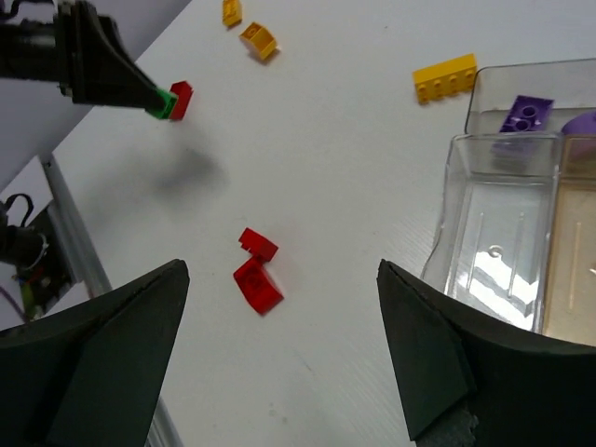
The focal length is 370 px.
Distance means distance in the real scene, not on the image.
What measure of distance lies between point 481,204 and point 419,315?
0.28 m

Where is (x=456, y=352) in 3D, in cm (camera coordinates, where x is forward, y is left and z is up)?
(7.9, -3.5, -2.7)

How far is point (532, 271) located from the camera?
12.00 inches

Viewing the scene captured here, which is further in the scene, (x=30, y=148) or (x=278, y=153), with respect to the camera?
(x=30, y=148)

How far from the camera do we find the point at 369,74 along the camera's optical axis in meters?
0.47

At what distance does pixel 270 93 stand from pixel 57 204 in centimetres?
47.5

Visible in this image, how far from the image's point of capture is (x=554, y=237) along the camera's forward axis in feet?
1.01

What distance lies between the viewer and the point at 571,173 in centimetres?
30.9

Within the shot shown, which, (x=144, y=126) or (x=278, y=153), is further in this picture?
(x=144, y=126)

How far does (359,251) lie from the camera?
38.0cm

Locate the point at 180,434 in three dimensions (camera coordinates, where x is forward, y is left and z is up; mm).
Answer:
(386, 126, -220)

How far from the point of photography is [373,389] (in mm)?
321

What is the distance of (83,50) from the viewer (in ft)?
1.21

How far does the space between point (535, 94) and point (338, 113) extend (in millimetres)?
217

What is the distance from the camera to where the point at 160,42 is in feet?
2.55

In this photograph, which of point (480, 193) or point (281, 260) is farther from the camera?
point (281, 260)

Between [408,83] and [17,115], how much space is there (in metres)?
0.79
